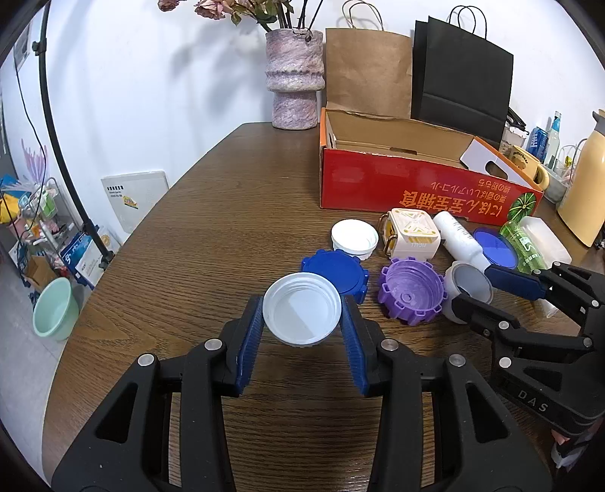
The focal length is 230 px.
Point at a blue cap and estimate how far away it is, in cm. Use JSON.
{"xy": [341, 268], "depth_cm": 16.7}
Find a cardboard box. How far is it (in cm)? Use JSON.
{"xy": [377, 164], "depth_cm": 20.5}
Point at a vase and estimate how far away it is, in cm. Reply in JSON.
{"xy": [295, 52], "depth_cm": 35.1}
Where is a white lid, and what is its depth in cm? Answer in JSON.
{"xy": [301, 306], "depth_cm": 11.4}
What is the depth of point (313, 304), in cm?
11.5
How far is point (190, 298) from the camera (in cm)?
16.5
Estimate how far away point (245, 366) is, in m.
0.07
